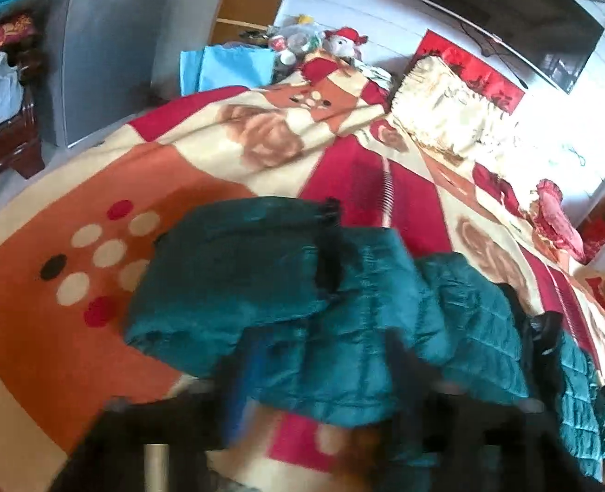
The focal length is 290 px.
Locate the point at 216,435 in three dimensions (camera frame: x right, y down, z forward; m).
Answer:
(-0.023, 0.048, 0.060)

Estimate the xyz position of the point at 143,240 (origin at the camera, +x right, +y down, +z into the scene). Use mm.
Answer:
(-159, -7, 255)

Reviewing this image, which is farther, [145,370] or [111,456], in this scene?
[145,370]

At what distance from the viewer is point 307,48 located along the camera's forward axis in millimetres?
839

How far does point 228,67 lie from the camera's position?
737mm

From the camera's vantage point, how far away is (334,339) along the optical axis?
0.194m

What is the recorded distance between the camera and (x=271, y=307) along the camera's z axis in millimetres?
170

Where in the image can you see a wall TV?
(511, 12)

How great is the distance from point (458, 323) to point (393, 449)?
15.6cm

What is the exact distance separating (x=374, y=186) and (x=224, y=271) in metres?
0.339

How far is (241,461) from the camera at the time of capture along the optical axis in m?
0.148

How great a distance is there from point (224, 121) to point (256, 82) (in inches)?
18.27

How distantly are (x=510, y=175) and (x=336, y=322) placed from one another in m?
1.073

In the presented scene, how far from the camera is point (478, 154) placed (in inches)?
34.00

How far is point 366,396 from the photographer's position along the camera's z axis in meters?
0.184

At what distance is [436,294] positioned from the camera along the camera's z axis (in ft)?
0.932

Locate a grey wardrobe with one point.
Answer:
(107, 49)

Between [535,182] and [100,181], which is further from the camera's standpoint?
[535,182]
